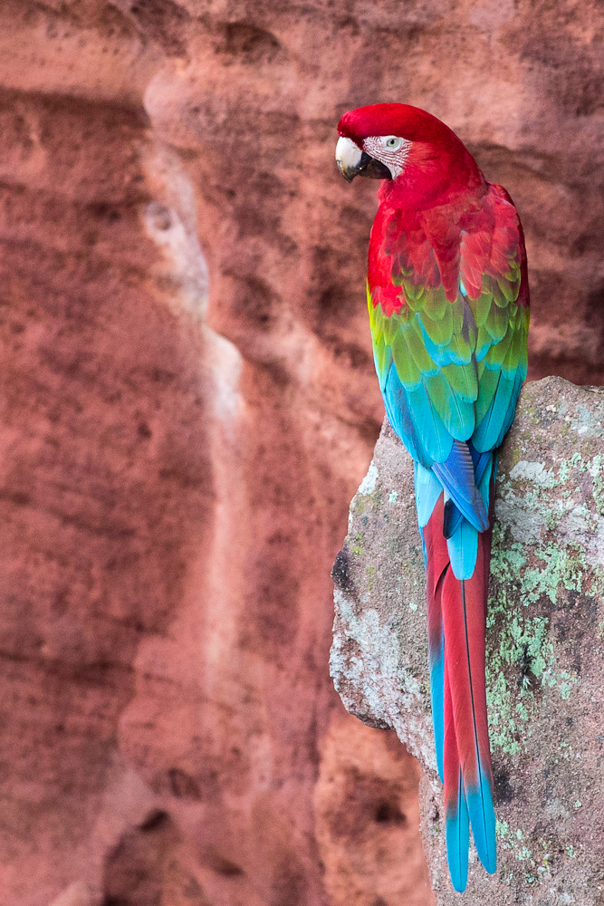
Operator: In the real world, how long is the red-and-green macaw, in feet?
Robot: It's 2.8 feet long.
